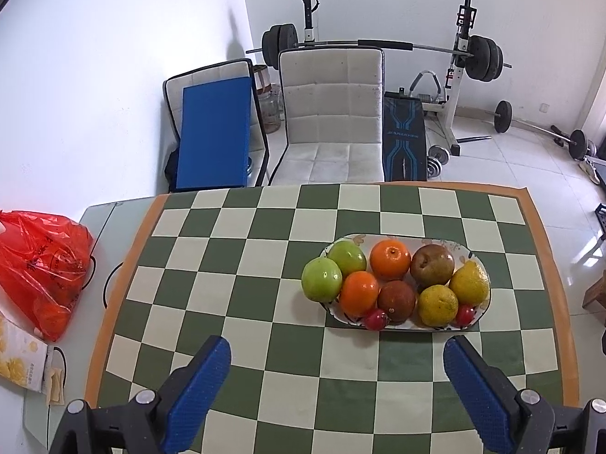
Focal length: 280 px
Q: If this photo were mirrored side-to-side, on which side of centre would the brown pear-like fruit at (432, 263) be: left or right?
A: left
Q: For a narrow frame that holds only half the photo, left or right, which half should go in so the brown pear-like fruit at (432, 263) is excluded?
A: left
Q: Which image half, left or right, should the arm drop a lid in so it is on the other side from the dark reddish-brown fruit at (396, 299)?
A: left
